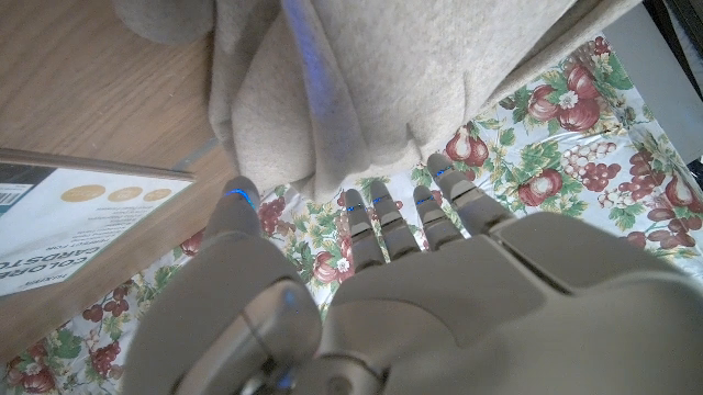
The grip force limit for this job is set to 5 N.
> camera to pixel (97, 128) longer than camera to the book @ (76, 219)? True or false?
false
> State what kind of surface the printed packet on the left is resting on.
It is resting on a brown wooden surface.
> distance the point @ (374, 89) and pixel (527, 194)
22.2 in
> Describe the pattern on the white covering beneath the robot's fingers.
Red fruit and green leaves
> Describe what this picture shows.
A grey robotic hand reaches toward a piece of beige fabric hanging over a fruit-patterned cloth, with a packet of cardstock on a wooden surface to the left.
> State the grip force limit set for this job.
The grip force limit is 5 N.
